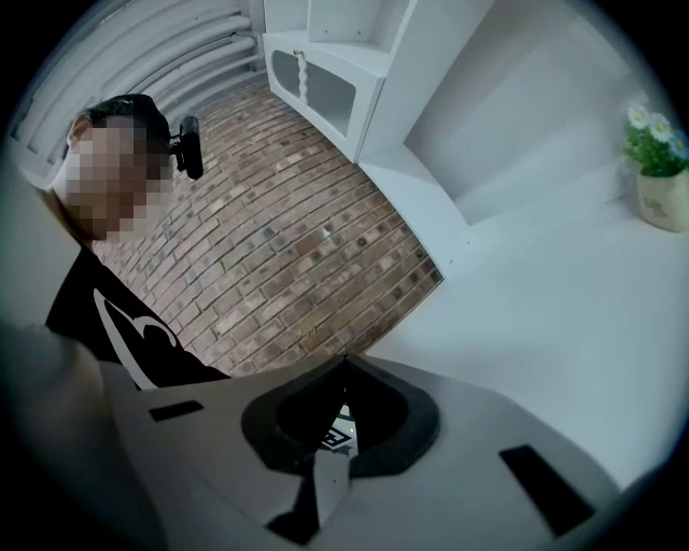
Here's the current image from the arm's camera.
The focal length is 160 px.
Along the camera's viewing axis, the spot at pixel (378, 129) is 382 millimetres out.
Relative to the camera, the spot at pixel (461, 349) sits at a depth of 230 millimetres.
The spot at pixel (411, 241) lies at roughly 639 millimetres from the camera.
Of the spot at pixel (294, 167) and the spot at pixel (478, 192), the one nearer the lens is the spot at pixel (478, 192).
Seen from the camera, the spot at pixel (392, 191) lies at a depth of 491 millimetres.
The camera depth at the spot at pixel (259, 239) is 541 millimetres.
Measured point to point, the spot at pixel (411, 241) and the spot at pixel (259, 239) are 588 millimetres apart.
